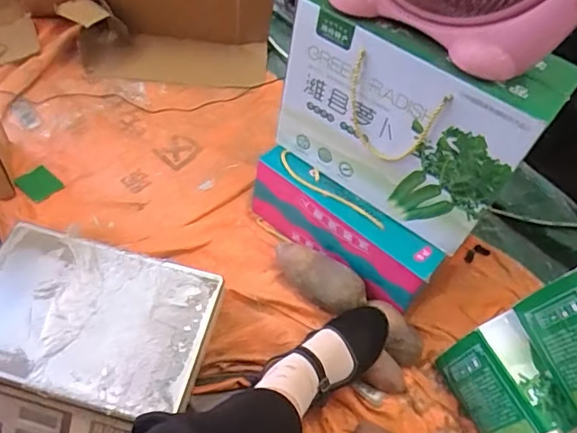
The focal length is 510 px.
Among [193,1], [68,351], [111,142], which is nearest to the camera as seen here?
[68,351]

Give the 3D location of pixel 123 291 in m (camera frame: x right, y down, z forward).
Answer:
(-0.239, 0.109, 0.723)

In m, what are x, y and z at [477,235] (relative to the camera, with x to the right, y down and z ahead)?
(0.367, 0.037, 1.011)

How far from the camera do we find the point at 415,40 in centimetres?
66.8

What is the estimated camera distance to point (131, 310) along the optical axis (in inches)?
27.82

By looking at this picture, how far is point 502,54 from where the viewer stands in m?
0.613

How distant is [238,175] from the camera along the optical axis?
3.299 feet

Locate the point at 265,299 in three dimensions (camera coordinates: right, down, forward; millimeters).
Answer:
(-38, 138, 842)

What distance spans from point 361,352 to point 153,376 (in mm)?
297

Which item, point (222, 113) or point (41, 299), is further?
point (222, 113)

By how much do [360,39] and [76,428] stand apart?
62.1 cm

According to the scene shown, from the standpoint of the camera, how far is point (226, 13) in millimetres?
1190

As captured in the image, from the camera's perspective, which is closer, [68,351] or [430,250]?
[68,351]

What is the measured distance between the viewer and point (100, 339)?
0.676m

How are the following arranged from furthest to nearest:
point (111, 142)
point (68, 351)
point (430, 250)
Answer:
1. point (111, 142)
2. point (430, 250)
3. point (68, 351)

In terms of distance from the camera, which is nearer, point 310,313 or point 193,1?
point 310,313

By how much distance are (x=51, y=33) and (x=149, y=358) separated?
2.890 feet

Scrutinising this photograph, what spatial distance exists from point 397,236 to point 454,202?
0.353ft

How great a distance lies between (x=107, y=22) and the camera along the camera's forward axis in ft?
3.860

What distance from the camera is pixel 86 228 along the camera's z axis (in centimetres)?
90.5

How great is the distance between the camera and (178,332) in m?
0.698

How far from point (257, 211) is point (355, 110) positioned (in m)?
0.306

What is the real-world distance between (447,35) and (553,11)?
0.361 feet
